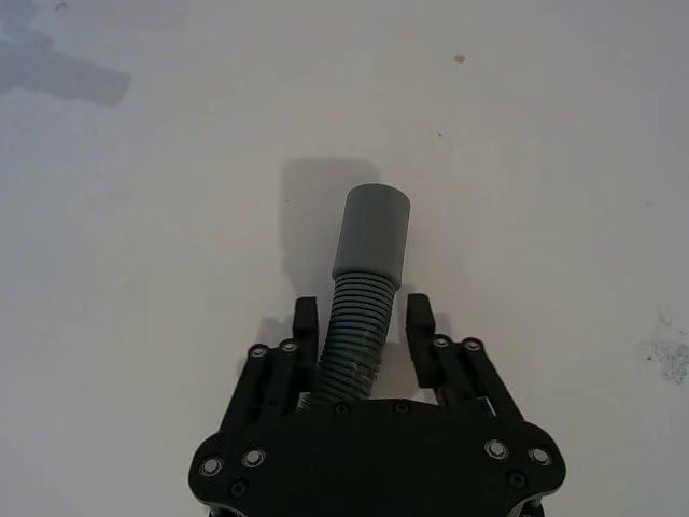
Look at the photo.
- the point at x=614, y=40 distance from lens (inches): 8.0
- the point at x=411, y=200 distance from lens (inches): 7.1
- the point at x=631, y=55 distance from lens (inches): 7.9
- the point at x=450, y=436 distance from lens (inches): 4.2
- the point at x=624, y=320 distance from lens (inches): 6.2
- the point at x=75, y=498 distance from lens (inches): 5.7
